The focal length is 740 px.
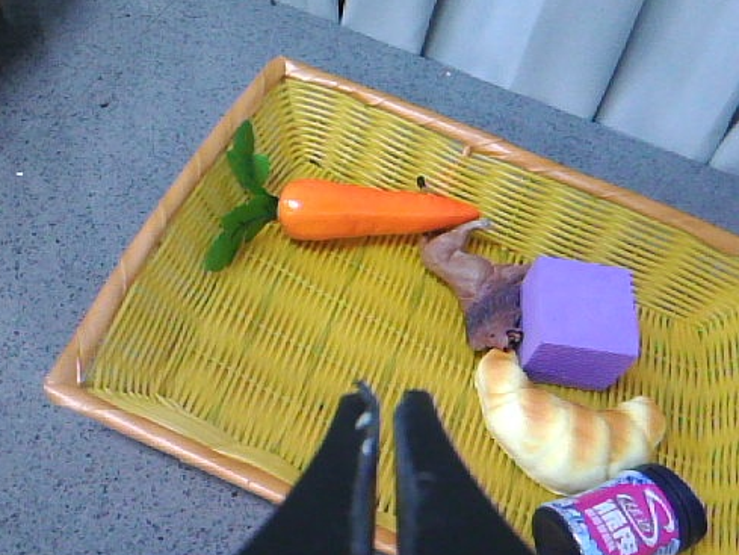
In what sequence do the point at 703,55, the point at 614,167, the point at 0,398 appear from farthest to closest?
the point at 614,167 > the point at 703,55 > the point at 0,398

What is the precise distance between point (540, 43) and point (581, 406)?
312 mm

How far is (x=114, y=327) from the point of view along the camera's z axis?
393 mm

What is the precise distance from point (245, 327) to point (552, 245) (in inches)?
8.71

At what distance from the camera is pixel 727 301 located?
0.502 metres

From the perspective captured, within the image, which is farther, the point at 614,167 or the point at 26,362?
the point at 614,167

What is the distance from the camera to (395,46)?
0.651 meters

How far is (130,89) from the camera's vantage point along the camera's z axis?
22.25 inches

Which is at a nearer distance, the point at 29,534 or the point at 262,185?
the point at 29,534

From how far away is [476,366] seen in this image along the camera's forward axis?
0.479m

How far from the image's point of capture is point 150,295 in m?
0.417

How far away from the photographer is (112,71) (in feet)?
1.879

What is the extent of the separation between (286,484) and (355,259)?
0.627 feet

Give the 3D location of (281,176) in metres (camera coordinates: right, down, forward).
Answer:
(-0.062, -0.072, 0.523)

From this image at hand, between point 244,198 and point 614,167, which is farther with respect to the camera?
point 614,167

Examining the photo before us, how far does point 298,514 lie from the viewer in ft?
0.260

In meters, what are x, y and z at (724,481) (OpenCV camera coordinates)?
(0.208, 0.119, 0.439)

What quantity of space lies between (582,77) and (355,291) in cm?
28.5

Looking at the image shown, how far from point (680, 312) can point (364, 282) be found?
22.3 cm

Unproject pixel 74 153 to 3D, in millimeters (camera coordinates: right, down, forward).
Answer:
(-207, -87, 523)

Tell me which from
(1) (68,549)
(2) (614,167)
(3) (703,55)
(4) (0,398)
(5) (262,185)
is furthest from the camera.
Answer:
(2) (614,167)

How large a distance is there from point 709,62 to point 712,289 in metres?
0.192

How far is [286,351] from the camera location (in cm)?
45.9
